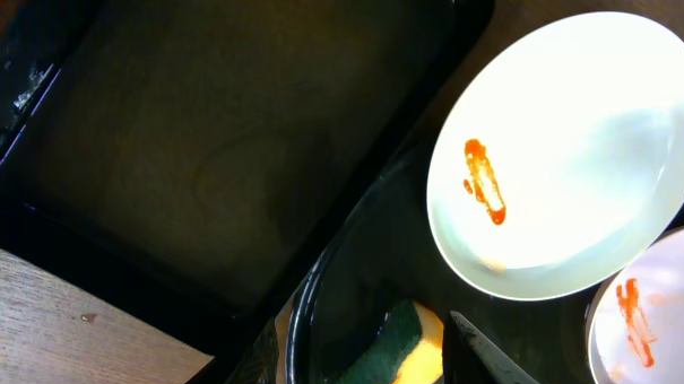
### Is the tray at column 382, row 267 on the gripper's right or left side?
(a) left
(b) right
b

### How far does the tray at column 382, row 267 lie from the point of view of this shot?
(a) 2.538 metres
(b) 0.263 metres
(c) 0.560 metres
(d) 1.192 metres
b

